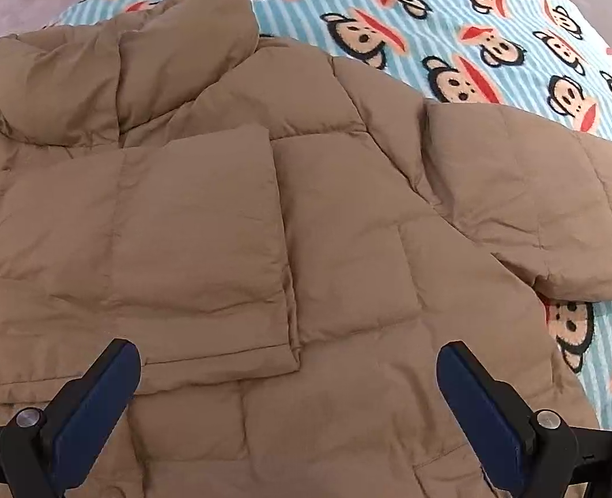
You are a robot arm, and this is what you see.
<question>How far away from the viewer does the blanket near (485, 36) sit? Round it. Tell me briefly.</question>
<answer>The scene depth at the blanket near (485, 36) is 32 cm.</answer>
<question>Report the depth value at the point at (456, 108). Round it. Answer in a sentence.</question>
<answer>The point at (456, 108) appears at a camera distance of 25 cm.</answer>
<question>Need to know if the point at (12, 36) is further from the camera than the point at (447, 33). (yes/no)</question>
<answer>No</answer>
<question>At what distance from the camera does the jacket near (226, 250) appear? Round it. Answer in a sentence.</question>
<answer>The camera is separated from the jacket near (226, 250) by 17 cm.</answer>
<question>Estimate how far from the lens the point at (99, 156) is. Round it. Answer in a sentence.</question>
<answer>In this image, the depth of the point at (99, 156) is roughly 20 cm.</answer>
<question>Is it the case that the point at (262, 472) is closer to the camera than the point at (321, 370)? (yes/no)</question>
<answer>Yes</answer>
